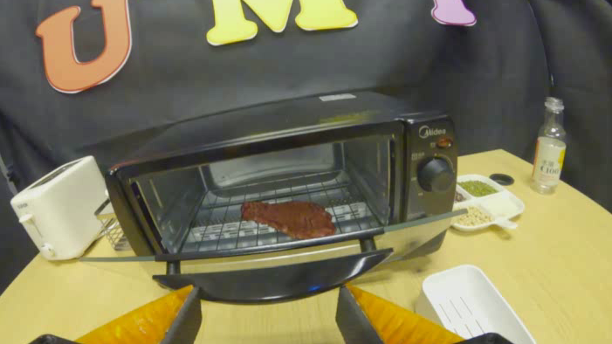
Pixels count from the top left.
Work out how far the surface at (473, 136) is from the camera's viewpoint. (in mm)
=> 671 millimetres from the camera.
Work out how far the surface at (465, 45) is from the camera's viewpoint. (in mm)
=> 578 millimetres from the camera.
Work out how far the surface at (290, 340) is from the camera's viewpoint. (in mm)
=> 224 millimetres from the camera.
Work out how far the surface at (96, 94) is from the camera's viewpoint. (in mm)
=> 489 millimetres from the camera.
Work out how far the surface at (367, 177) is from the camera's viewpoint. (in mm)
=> 346 millimetres from the camera.
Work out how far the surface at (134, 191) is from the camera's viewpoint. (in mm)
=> 221 millimetres from the camera.
